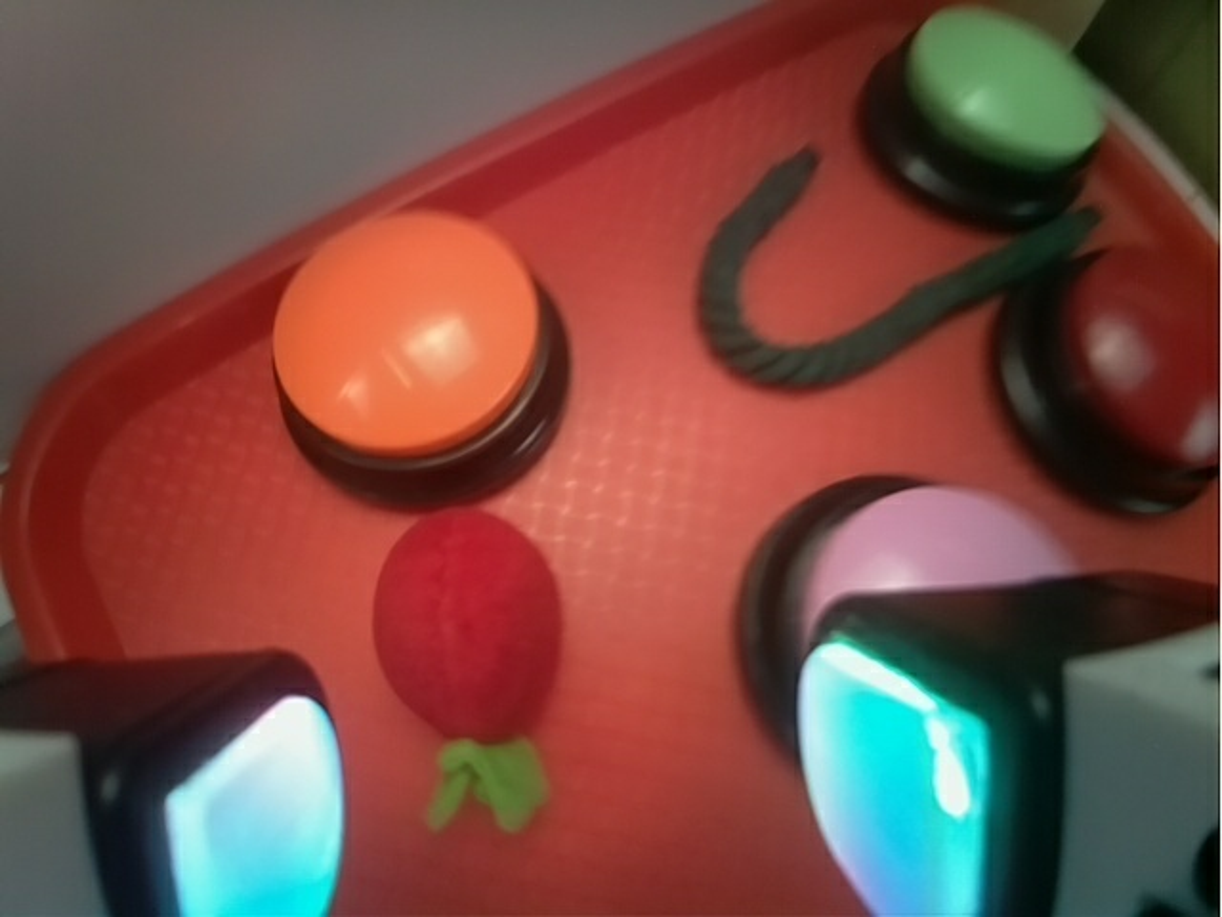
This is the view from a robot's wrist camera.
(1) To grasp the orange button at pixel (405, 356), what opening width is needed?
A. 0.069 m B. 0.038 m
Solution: A
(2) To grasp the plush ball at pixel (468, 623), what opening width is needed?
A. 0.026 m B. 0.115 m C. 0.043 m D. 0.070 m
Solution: C
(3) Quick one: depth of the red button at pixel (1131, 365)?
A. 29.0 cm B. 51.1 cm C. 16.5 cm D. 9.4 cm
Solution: C
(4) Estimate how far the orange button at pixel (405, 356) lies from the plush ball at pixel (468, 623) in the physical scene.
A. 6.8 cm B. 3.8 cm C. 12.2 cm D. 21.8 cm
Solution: A
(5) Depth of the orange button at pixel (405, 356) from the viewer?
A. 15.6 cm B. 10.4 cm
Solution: A
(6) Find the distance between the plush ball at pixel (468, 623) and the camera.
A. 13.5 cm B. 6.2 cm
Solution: A
